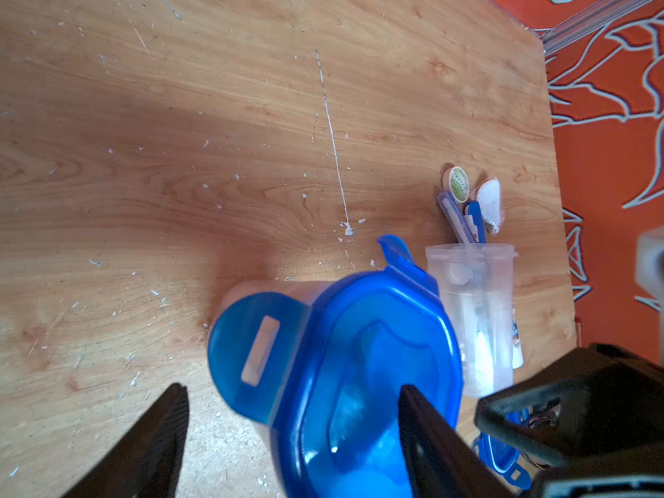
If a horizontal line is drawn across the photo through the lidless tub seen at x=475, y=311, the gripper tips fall below it.
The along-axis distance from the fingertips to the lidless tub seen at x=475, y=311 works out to 16 cm.
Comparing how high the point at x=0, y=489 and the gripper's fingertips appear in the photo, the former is lower.
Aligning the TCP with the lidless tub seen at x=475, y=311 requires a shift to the right.
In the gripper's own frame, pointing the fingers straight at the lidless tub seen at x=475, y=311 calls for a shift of 18 cm right and 10 cm down.
